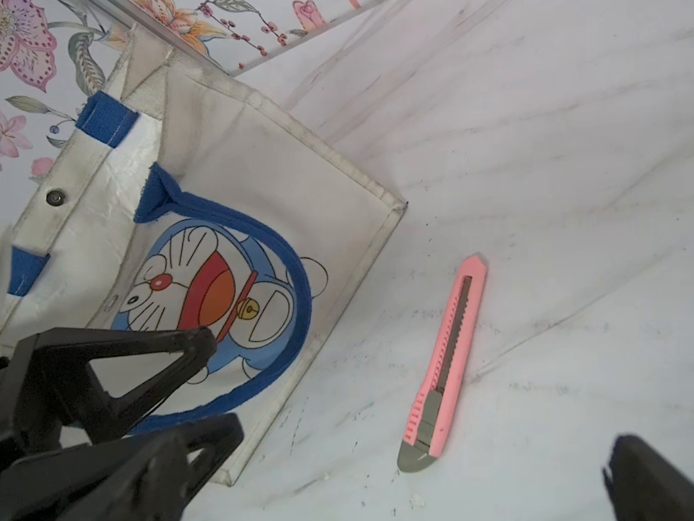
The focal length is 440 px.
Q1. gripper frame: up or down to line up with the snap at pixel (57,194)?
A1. Down.

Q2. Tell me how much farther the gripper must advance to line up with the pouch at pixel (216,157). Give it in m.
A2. Around 0.241 m.

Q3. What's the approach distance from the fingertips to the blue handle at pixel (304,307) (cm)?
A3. Around 23.5 cm.

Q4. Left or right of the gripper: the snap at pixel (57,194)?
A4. Left.

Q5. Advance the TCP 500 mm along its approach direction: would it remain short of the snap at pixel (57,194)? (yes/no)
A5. No.

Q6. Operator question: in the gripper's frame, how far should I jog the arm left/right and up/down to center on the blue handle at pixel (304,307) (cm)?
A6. 7.9 cm to the left, then 14.2 cm down.

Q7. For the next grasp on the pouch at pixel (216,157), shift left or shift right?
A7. Left.

